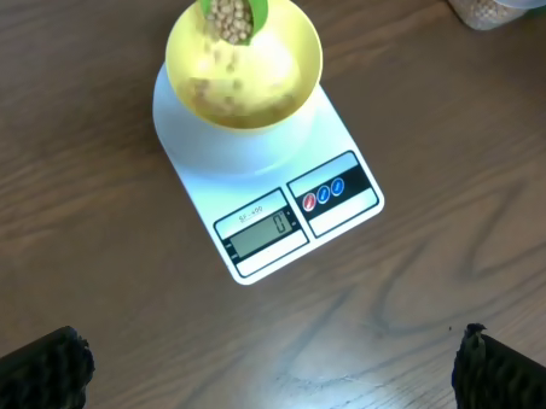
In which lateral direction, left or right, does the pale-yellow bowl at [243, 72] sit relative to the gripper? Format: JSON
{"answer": "left"}
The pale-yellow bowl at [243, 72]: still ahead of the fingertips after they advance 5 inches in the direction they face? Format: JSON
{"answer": true}
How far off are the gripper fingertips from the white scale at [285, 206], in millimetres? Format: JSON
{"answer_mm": 253}
